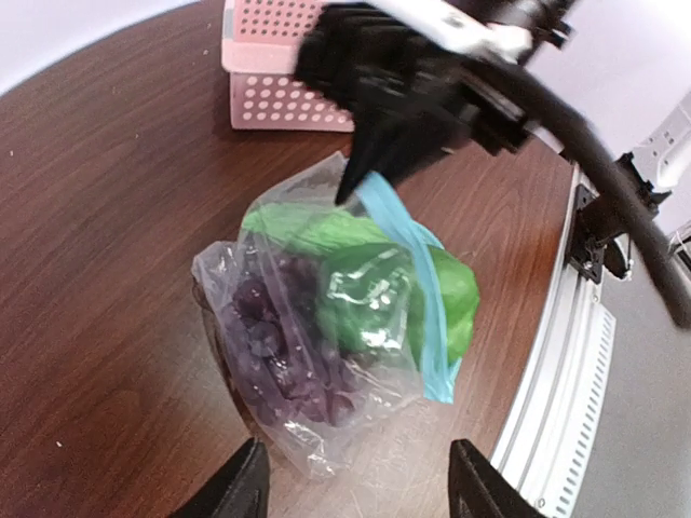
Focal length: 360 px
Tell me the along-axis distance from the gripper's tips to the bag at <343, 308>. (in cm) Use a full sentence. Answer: Ignoring sideways offset, the bag at <343, 308> is ahead of the fingertips along the gripper's axis by 10 centimetres.
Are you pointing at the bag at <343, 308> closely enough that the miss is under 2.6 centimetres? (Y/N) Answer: Y
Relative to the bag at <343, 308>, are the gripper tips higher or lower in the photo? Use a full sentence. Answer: The gripper tips are lower in the photo.
